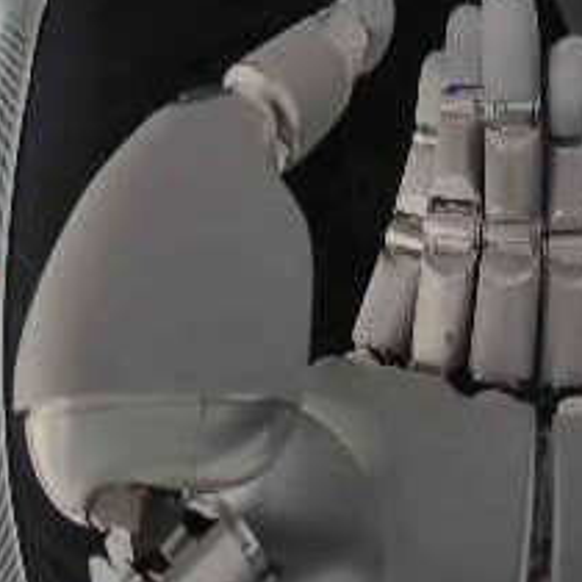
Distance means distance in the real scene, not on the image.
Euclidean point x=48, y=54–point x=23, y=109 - 21 cm.
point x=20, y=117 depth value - 129 cm.
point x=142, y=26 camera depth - 94 cm.
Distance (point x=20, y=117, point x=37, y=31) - 34 cm.
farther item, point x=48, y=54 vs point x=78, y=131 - Point x=48, y=54.
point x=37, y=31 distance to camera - 132 cm.
